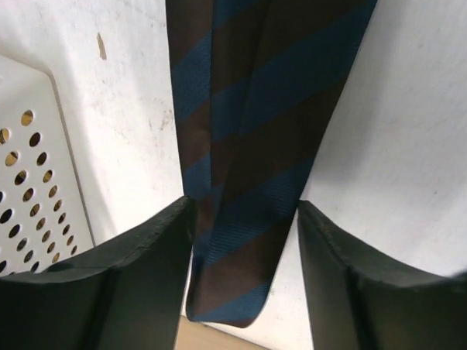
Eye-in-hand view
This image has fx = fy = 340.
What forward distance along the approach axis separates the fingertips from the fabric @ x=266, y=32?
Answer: 0.027 meters
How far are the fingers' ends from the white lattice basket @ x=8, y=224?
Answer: 0.131 meters
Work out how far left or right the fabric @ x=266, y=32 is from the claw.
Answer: Right 0.008 meters
